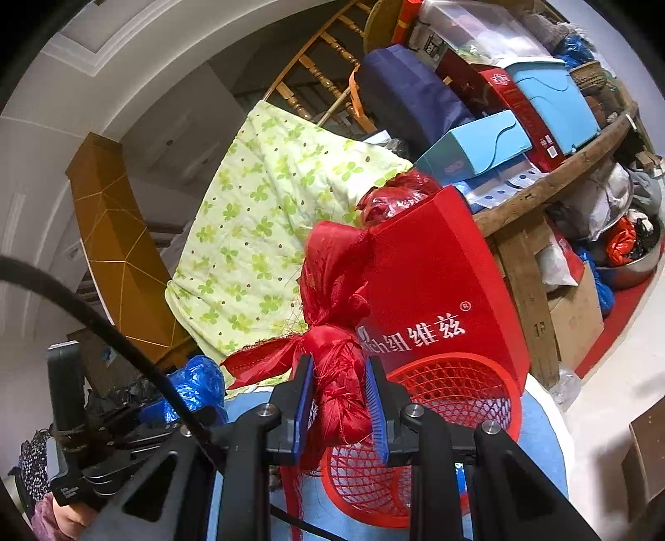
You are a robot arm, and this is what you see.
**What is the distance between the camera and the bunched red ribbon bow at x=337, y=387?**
I'd say 0.4 feet.

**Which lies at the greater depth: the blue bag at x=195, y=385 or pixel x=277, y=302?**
Pixel x=277, y=302, I'd say.

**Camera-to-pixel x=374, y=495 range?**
Roughly 0.8 feet.

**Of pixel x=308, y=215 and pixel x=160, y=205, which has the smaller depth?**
Pixel x=308, y=215 is nearer.

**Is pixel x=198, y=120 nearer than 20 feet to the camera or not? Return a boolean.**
True

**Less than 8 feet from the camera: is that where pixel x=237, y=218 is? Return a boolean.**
True

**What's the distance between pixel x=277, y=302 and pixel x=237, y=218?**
Around 1.7 feet.

